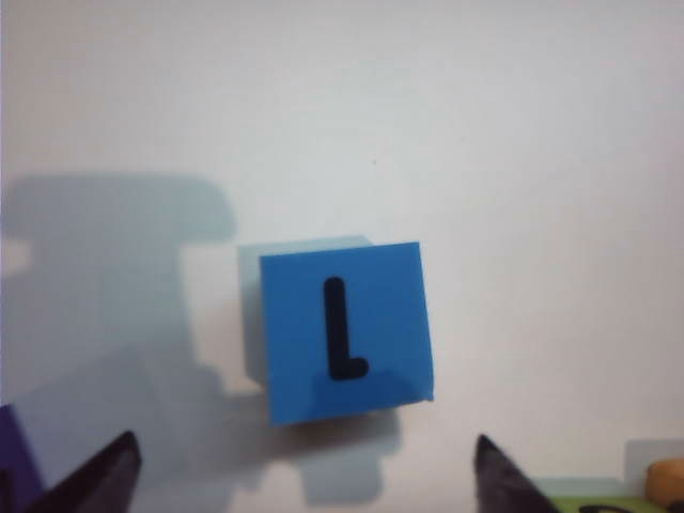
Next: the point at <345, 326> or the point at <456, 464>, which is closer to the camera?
The point at <345, 326>.
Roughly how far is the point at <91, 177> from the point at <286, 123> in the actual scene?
About 82 mm.
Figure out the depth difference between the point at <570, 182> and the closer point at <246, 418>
About 29 mm.
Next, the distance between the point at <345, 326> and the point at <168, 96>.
About 130 mm.
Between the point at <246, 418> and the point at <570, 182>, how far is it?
About 171 mm.
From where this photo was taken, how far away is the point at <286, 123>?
About 208 mm.
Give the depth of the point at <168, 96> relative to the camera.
About 205 mm.
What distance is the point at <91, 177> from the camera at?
About 197 mm.
